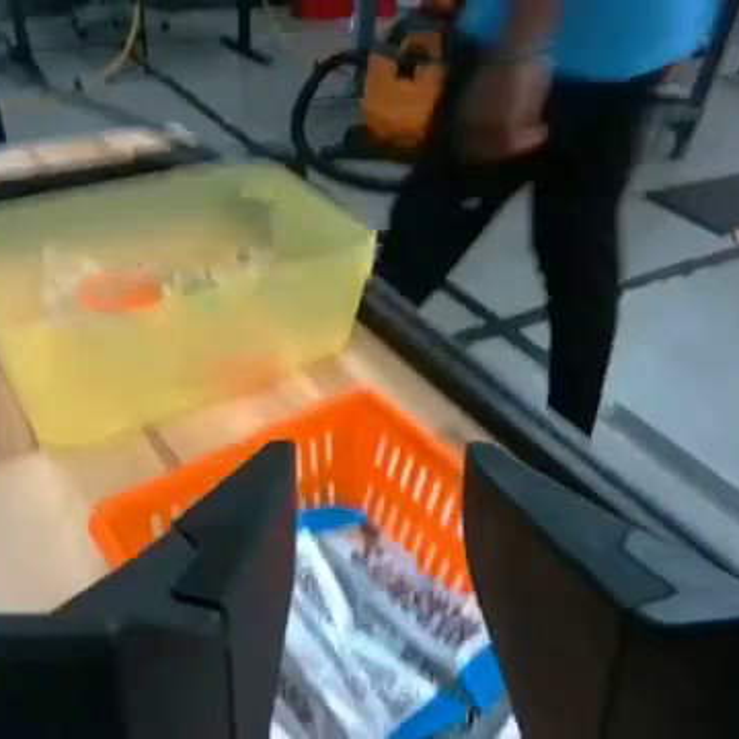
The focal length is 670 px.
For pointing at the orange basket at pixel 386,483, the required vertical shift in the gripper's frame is down.
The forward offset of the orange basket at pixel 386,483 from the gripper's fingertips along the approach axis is 12.7 centimeters.
